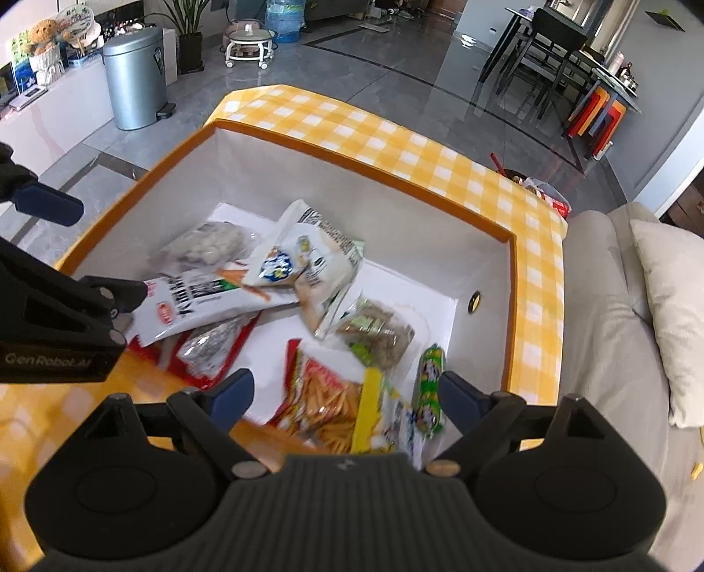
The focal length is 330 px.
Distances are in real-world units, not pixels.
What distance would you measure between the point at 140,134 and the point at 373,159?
1.07m

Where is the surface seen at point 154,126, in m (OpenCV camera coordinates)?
(-0.756, -0.667, 1.005)

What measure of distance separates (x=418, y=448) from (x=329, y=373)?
93mm

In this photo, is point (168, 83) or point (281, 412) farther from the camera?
point (168, 83)

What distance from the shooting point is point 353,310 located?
298mm

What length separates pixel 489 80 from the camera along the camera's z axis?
2.16 meters

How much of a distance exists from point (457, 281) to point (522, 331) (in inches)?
4.30

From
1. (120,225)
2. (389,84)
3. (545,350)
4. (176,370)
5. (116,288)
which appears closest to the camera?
(116,288)

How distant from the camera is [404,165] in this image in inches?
17.77

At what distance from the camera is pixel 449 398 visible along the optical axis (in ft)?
0.37

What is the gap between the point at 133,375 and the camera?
0.23m

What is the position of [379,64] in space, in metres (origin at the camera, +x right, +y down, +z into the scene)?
(0.210, -1.500, 1.742)

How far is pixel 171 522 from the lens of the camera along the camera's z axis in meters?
0.04

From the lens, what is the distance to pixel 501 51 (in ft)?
6.14

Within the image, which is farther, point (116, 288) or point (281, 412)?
point (281, 412)

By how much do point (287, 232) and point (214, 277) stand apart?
7.1cm

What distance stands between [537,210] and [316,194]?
407 mm

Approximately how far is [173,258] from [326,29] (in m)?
2.84

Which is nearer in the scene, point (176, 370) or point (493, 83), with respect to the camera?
point (176, 370)

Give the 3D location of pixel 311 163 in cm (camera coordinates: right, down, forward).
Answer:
(-3.0, -11.3, 26.4)

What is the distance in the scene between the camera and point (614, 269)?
50.7 cm

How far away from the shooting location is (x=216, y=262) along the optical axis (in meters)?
0.26

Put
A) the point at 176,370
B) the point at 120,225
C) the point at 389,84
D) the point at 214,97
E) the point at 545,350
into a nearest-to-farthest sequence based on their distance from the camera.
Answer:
the point at 120,225, the point at 176,370, the point at 545,350, the point at 214,97, the point at 389,84
